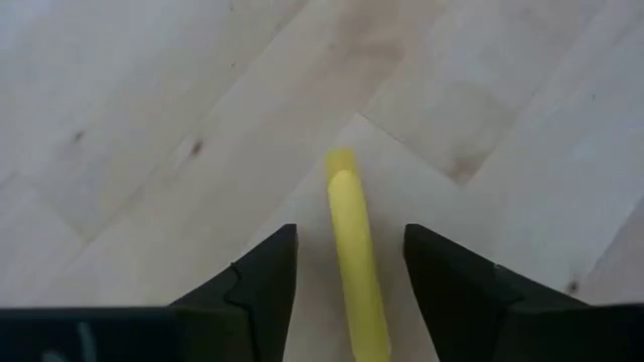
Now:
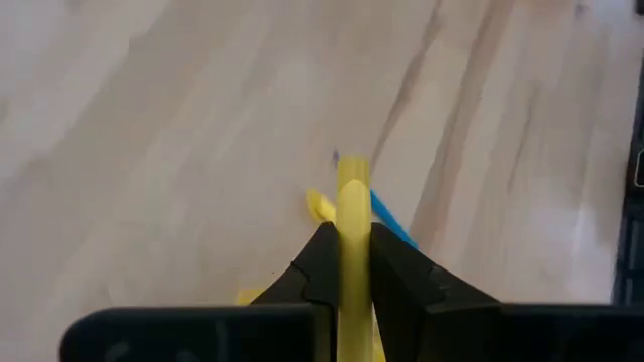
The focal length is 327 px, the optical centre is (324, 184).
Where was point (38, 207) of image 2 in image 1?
out of view
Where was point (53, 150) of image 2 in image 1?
out of view
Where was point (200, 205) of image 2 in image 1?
out of view
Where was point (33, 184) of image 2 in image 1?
out of view
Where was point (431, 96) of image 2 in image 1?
out of view
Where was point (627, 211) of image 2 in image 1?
out of view
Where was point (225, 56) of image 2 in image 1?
out of view
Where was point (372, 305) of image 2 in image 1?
on the gripper
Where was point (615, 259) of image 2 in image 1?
out of view
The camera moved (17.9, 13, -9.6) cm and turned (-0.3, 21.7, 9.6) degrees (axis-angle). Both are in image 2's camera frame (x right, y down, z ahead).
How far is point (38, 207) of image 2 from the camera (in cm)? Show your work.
In image 1: out of view, so can't triangulate
Estimated depth ≈ 18.5 cm
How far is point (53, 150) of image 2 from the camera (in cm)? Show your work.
In image 1: out of view, so can't triangulate
Estimated depth ≈ 19.3 cm
